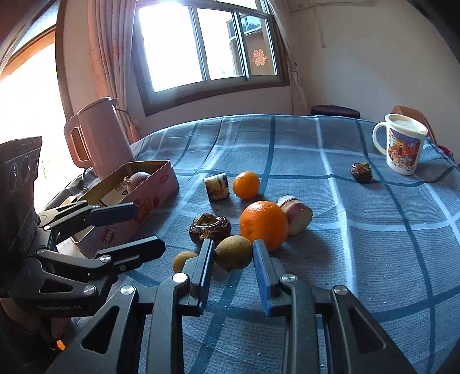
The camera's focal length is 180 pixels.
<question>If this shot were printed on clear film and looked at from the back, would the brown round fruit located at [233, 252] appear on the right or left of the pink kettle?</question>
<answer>Left.</answer>
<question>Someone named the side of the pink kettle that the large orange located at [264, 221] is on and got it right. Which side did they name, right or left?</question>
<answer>Right.</answer>
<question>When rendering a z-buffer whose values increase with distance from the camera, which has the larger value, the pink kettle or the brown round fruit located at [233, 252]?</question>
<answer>The pink kettle.</answer>
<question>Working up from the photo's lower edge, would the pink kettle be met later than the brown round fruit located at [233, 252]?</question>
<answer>Yes.</answer>
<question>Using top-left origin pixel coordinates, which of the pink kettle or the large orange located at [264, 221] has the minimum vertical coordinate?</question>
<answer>The pink kettle.</answer>
